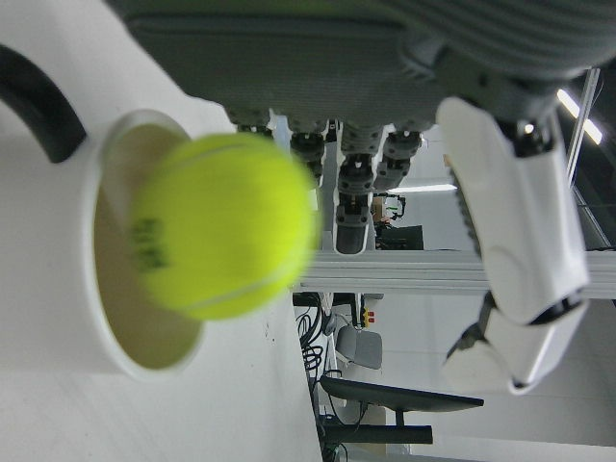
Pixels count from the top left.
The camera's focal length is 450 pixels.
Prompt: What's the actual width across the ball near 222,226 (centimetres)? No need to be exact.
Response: 6 cm

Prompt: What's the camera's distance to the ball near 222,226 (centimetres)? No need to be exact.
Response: The ball near 222,226 sits about 13 cm away.

